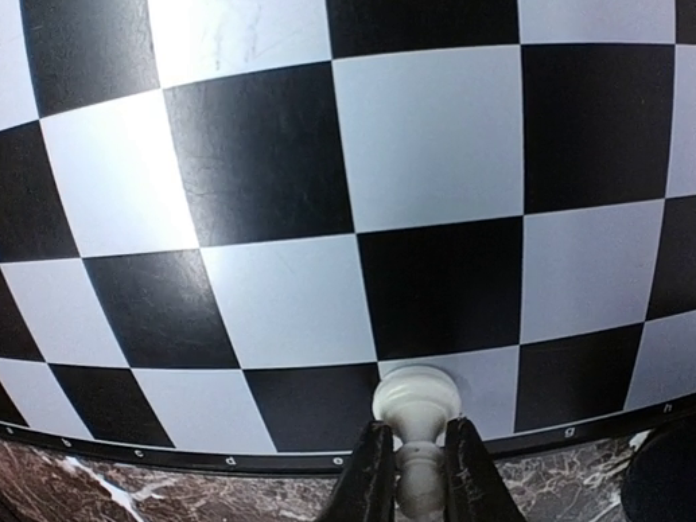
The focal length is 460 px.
gripper line to the board at <430, 137>, vertical (wrist cam) (cm; count up as positive):
+6
